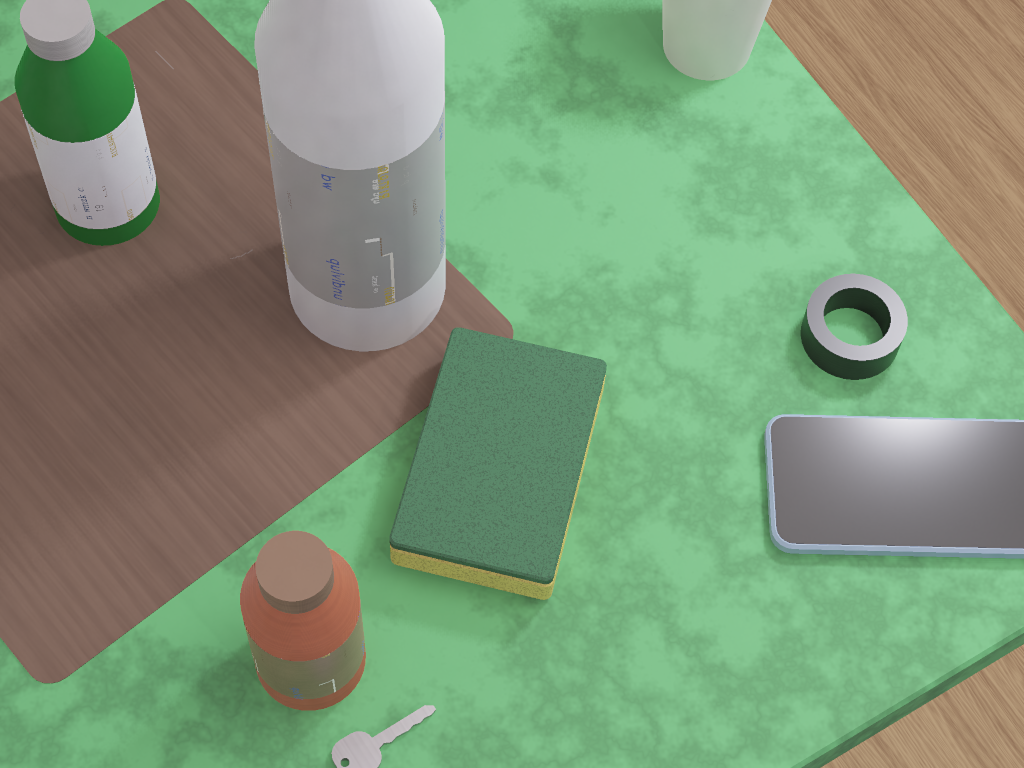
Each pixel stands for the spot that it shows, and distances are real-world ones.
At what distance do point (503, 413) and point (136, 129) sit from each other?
0.704 feet

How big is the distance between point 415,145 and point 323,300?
12.2 centimetres

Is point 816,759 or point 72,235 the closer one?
point 816,759

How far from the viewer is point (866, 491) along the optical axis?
2.883ft

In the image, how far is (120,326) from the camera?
0.918 m

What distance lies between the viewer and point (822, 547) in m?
0.866

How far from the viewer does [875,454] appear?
0.888 metres

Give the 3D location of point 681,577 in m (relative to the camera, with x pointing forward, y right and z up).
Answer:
(0.865, 0.076, -0.087)

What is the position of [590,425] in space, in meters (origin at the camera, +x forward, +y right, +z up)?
(0.872, 0.036, -0.019)

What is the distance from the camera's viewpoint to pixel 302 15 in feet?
2.399

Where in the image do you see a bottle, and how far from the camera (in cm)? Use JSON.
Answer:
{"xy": [85, 124], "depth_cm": 85.5}

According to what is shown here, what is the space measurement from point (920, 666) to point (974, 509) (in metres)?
0.079

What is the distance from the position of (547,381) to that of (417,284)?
74 millimetres

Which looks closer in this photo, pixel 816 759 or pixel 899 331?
pixel 816 759

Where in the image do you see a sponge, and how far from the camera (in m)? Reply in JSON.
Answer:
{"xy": [498, 463], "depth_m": 0.861}

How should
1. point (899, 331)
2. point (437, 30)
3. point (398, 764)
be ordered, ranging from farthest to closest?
point (899, 331), point (398, 764), point (437, 30)

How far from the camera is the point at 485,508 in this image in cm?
85.1

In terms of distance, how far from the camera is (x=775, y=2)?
2061 mm

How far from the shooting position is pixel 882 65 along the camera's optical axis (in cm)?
202.5
